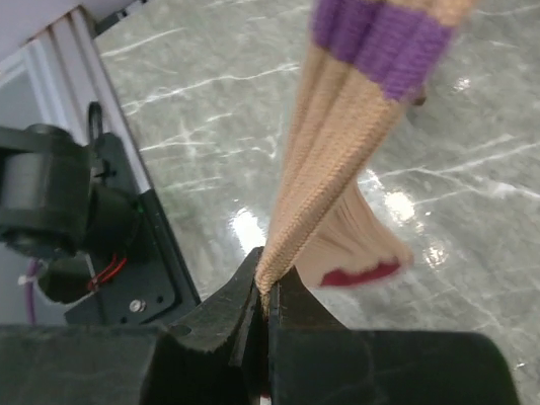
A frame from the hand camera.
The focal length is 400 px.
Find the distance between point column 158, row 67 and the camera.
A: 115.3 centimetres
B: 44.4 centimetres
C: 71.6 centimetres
B
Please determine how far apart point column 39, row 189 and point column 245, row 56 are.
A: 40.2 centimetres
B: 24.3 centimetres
B
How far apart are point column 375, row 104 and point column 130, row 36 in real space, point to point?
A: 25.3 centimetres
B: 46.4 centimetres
B
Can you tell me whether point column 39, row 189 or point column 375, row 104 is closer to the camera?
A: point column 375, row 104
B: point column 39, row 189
A
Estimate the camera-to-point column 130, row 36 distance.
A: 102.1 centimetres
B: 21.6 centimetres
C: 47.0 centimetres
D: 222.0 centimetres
C
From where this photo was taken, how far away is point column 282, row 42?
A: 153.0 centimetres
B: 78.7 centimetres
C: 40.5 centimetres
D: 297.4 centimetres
C
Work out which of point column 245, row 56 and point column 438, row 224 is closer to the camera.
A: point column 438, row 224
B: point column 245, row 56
A
